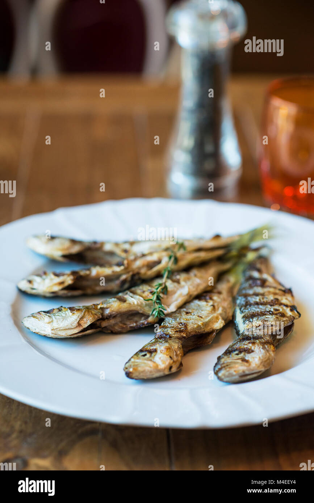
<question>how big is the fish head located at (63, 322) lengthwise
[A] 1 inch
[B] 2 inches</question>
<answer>B</answer>
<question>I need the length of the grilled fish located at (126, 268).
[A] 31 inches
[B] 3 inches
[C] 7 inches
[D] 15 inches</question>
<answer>C</answer>
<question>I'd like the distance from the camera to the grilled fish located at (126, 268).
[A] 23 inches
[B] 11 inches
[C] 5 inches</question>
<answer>A</answer>
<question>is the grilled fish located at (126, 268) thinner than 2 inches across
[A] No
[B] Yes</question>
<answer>B</answer>
